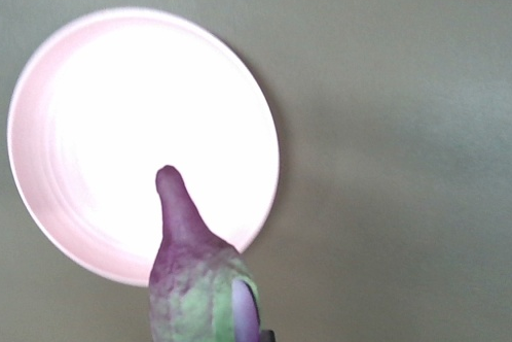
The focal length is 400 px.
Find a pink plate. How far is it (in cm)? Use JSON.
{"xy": [132, 92], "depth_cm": 29.2}
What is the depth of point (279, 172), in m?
0.31
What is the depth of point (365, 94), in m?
0.29
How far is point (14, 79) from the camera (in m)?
0.30
